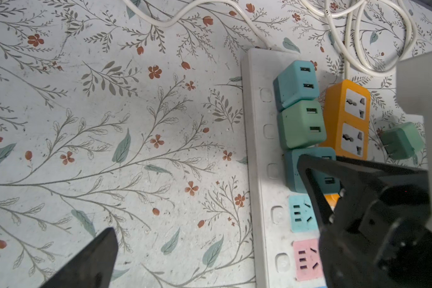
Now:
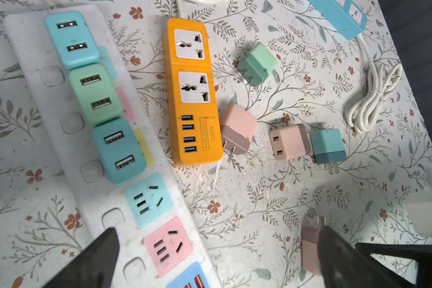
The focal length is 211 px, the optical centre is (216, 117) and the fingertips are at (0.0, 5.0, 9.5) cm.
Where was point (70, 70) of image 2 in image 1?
[301, 99]
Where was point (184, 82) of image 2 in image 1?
[345, 132]
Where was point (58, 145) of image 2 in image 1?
[258, 143]
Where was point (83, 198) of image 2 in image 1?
[264, 188]
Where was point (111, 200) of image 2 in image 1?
[280, 199]
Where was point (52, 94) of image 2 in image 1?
[263, 107]
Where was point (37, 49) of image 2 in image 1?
[262, 75]
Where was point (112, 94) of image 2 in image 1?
[322, 125]
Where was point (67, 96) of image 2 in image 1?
[271, 112]
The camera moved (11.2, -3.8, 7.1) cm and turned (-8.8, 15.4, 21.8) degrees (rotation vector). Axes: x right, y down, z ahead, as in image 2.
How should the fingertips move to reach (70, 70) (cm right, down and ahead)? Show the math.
Same point in image 1: (301, 99)
Lens distortion: small
Corrected for the turn = (301, 99) rotated by (8.8, -15.4, -21.8) degrees = (225, 49)
Shift in x = 225 - 70 = 155 px
Pixels from centre = 225 - 216 = 9 px
Depth = (focal length · move right - pixels from centre · move ahead) / shift = (211 · 11.2 - 9 · 7.1) / 155 = (2363.2 - 63.9) / 155 = 2299.3 / 155 = 14.8 cm
Right of the camera ≈ -10.3 cm
Down from the camera ≈ -3.1 cm
Offset = (right, down, depth) - fingertips = (-10.3, -3.1, 14.8) - (0.0, 5.0, 9.5) = (-10.3, -8.1, 5.3) cm
Would the fingertips close on that exact spot? no
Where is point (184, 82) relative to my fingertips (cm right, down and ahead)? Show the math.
Same point in image 1: (345, 132)
Lens distortion: small
Corrected for the turn = (345, 132) rotated by (8.8, -15.4, -21.8) degrees = (270, 66)
Shift in x = 270 - 184 = 86 px
Pixels from centre = 270 - 216 = 54 px
Depth = (focal length · move right - pixels from centre · move ahead) / shift = (211 · 11.2 - 54 · 7.1) / 86 = (2363.2 - 383.4) / 86 = 1979.8 / 86 = 23.0 cm
Right of the camera ≈ -3.5 cm
Down from the camera ≈ -3.6 cm
Offset = (right, down, depth) - fingertips = (-3.5, -3.6, 23.0) - (0.0, 5.0, 9.5) = (-3.5, -8.6, 13.5) cm
Would the fingertips close on that exact spot? no
